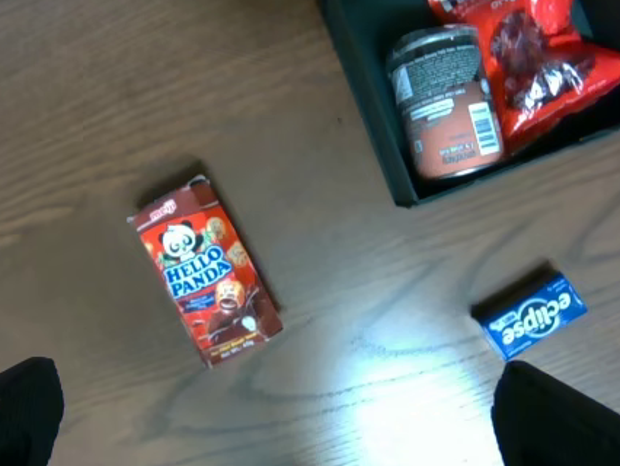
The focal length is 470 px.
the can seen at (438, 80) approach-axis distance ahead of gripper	27 centimetres
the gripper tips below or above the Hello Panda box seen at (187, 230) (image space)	below
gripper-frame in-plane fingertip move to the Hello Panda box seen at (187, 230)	left 7 centimetres; down 11 centimetres
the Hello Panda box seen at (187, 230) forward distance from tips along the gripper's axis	27 centimetres
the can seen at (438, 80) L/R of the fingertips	right
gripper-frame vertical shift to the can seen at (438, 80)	up 1 centimetre
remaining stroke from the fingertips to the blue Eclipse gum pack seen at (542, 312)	23 centimetres
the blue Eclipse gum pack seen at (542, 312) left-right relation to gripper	right
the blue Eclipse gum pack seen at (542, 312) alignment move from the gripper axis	right 22 centimetres; down 16 centimetres
